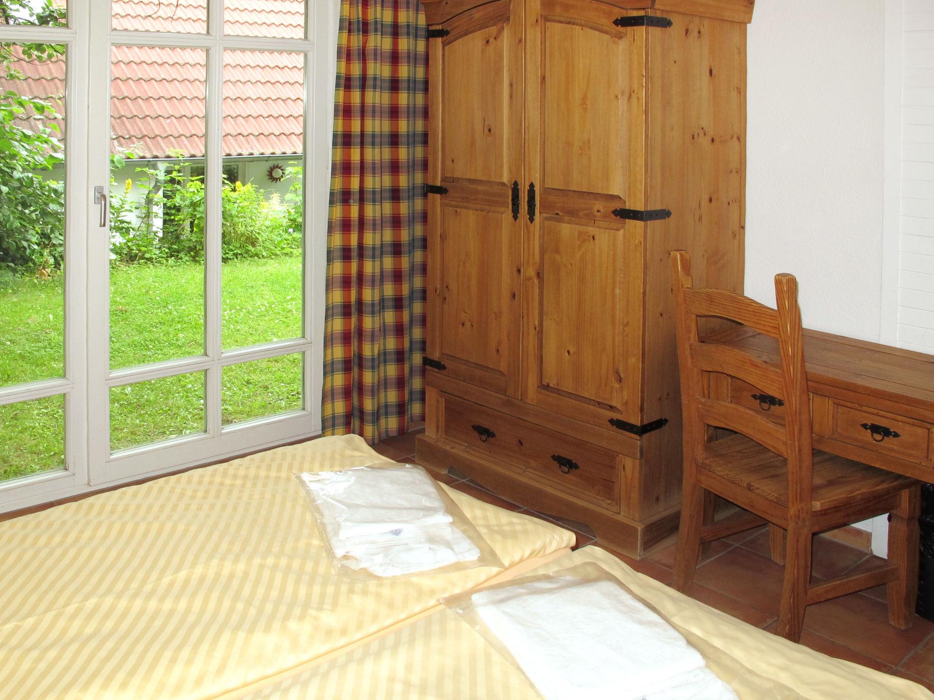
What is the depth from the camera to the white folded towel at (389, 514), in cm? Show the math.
Edge pixels: (297, 476), (482, 555)
Real size across the view ≈ 41.4 cm
Size in the image = √((482 − 297)² + (555 − 476)²) = 201 px
Focal length ≈ 930 px
Distance from the camera = focal length × real size ÷ size in the image = 930 × 41.4 ÷ 201 = 191.6 cm
